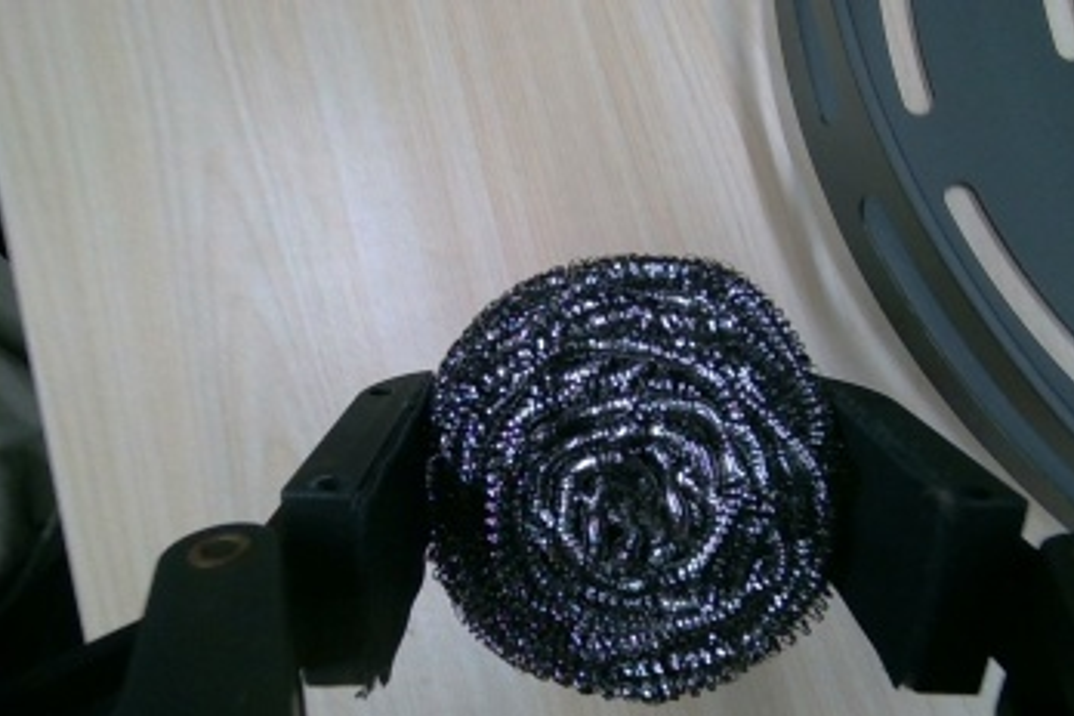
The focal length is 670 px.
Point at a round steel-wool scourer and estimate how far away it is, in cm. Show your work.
Position in the image: (631, 408)
Edge pixels: (631, 257), (631, 695)
Size in pixels = 695 - 257 = 438 px
Physical size ≈ 4.8 cm
Distance = focal length × physical size / size in pixels = 670 × 4.8 / 438 = 7.3 cm
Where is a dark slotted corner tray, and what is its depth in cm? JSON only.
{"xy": [1026, 106], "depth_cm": 17.3}
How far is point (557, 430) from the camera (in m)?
0.071
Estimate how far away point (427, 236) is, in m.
0.188
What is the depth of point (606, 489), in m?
0.069
